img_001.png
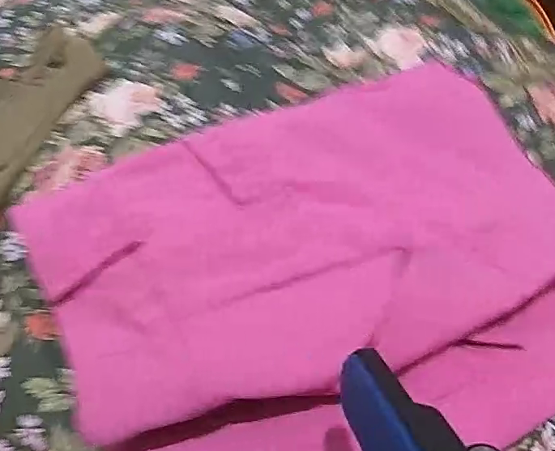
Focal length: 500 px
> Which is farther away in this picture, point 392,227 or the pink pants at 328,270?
Point 392,227.
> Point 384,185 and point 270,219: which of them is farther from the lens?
Point 384,185.
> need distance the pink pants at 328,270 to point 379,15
Approximately 35.7 centimetres.
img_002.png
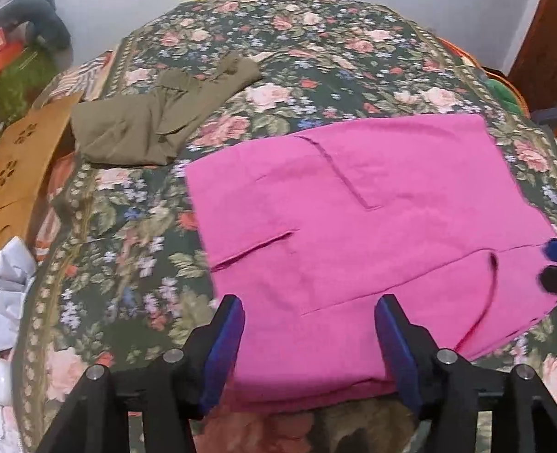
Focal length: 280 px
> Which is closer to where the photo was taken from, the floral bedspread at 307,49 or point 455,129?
Point 455,129.
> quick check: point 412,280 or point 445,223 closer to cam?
Point 412,280.
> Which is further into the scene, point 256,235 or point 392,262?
Point 256,235.
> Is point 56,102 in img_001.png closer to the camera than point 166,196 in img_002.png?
No.
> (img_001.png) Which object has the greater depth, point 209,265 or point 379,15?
Point 379,15.
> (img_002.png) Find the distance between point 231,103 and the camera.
Approximately 31.7 centimetres.
